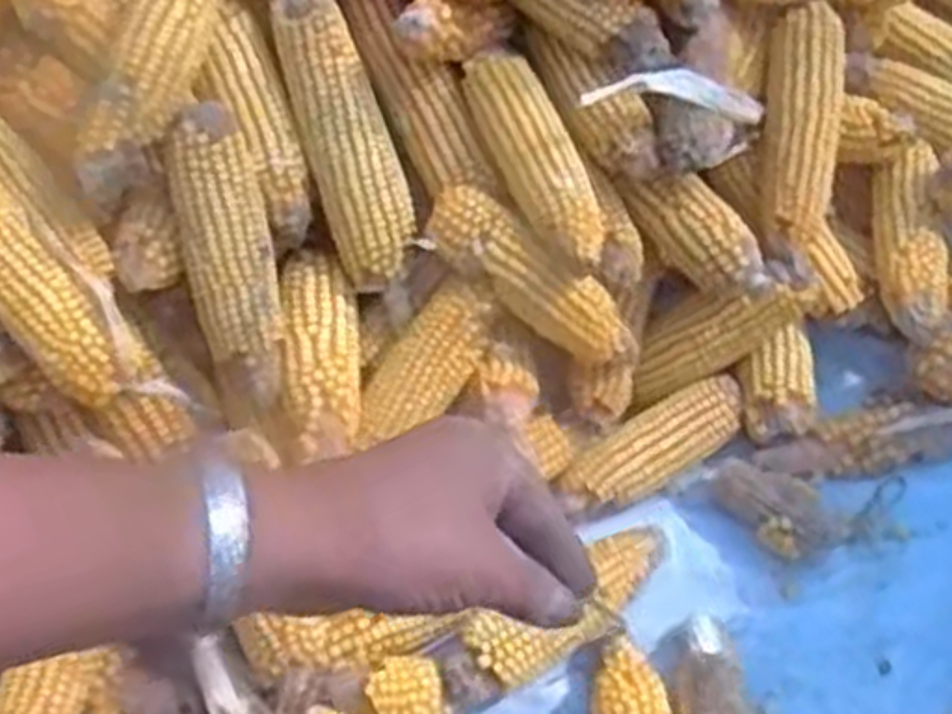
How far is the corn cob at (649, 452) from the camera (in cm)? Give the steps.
Opposite edges: (567, 505), (740, 390)
True size ≈ 13.7 cm
Size in the image = √((740 - 567)² + (505 - 390)²) = 208 px
Focal length ≈ 1280 px
Depth = focal length · true size / size in the image = 1280 · 13.7 / 208 = 84.3 cm
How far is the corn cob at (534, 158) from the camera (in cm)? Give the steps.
Opposite edges: (476, 54), (595, 267)
True size ≈ 15.0 cm
Size in the image = √((595 - 476)² + (267 - 54)²) = 244 px
Depth = focal length · true size / size in the image = 1280 · 15.0 / 244 = 78.7 cm
